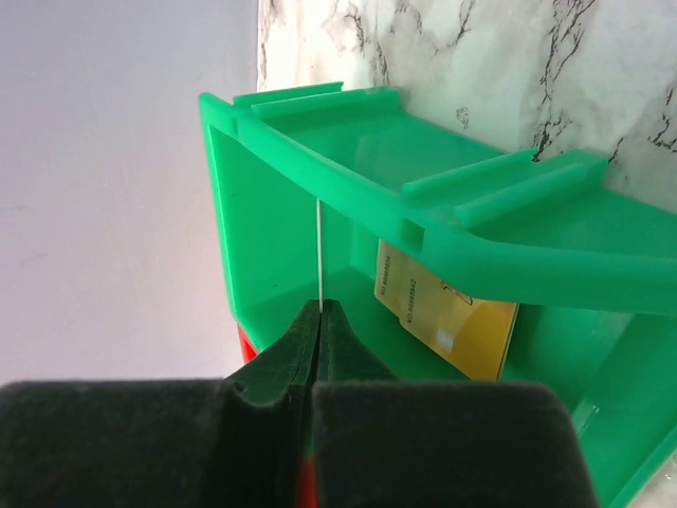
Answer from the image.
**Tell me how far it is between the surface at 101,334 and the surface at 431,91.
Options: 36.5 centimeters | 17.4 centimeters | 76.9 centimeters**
36.5 centimeters

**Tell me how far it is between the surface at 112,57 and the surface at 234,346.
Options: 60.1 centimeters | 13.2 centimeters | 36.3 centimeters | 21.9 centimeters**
36.3 centimeters

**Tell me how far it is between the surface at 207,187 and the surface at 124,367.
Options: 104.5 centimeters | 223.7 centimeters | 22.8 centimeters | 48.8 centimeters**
22.8 centimeters

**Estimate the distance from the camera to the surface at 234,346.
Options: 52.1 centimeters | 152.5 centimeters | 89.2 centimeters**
52.1 centimeters

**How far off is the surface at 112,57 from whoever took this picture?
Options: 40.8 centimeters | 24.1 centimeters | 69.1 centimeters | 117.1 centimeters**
24.1 centimeters

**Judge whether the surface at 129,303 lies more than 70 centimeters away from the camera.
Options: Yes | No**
No

